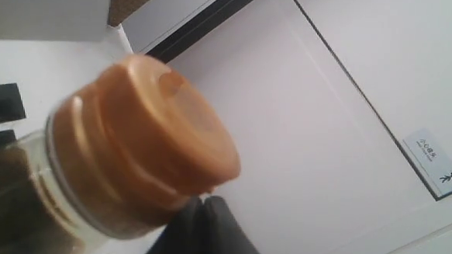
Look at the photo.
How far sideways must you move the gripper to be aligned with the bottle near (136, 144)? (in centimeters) left: 1.4
